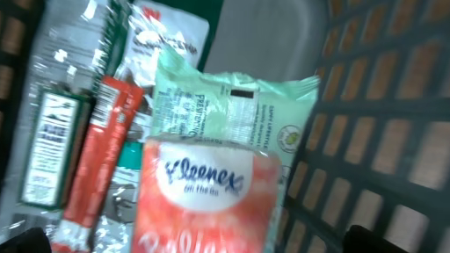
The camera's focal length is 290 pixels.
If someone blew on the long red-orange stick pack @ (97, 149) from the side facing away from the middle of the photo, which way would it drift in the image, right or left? Right
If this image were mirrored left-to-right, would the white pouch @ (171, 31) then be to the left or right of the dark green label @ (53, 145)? Left
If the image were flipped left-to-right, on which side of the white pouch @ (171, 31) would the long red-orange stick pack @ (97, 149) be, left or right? Right
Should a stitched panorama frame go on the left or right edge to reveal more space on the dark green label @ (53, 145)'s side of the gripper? Left
